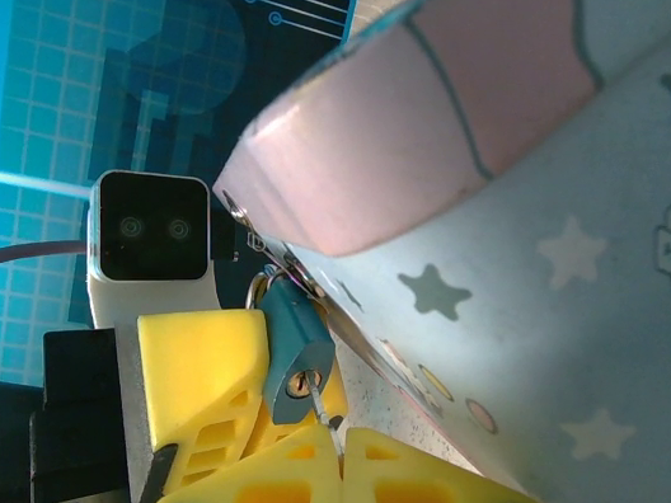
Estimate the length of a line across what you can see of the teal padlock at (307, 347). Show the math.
True span ≈ 1.5 cm
Opposite edges: (270, 350), (335, 346)
Span in the image = √((335 - 270)² + (350 - 346)²) = 65 px
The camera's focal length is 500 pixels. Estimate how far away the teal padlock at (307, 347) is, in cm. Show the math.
Depth = focal length · true span / span in the image = 500 · 1.5 / 65 = 11.5 cm
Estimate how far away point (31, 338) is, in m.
0.693
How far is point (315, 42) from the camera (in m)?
0.707
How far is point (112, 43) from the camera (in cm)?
64.6
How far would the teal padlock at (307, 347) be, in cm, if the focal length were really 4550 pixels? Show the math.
Depth = focal length · true span / span in the image = 4550 · 1.5 / 65 = 105.0 cm
